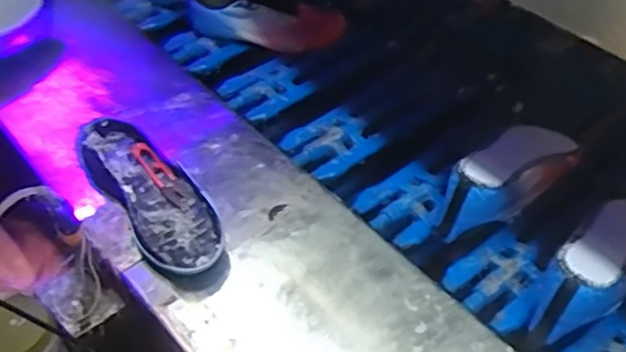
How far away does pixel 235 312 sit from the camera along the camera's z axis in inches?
26.30

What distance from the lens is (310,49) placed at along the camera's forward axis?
39.07 inches

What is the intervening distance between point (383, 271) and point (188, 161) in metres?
0.282

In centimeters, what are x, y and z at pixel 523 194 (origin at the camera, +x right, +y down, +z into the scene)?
(24.2, 2.2, 75.0)

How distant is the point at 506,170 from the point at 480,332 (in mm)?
192

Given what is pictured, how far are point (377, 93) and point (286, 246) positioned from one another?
0.318m

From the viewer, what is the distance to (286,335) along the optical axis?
0.648 metres

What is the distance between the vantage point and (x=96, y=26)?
111.1cm

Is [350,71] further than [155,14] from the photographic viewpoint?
No

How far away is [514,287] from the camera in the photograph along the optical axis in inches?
28.21

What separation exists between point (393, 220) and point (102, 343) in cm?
36.3

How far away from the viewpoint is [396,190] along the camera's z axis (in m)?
0.811

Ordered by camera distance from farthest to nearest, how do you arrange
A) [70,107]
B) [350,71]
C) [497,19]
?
[497,19], [350,71], [70,107]

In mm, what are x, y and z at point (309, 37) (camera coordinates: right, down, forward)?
(-5, -209, 986)

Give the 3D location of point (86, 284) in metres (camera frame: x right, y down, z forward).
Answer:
(-0.256, 0.123, 0.740)

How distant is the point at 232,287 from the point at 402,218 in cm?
22.6

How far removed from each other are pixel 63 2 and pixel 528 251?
2.962ft

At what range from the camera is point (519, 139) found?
2.594 feet

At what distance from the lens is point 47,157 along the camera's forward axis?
2.680 ft

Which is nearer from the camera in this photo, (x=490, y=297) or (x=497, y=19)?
(x=490, y=297)

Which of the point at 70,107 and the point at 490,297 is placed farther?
the point at 70,107

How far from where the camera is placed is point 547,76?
101.8cm

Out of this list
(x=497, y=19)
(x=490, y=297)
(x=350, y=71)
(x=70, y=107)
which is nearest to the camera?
(x=490, y=297)
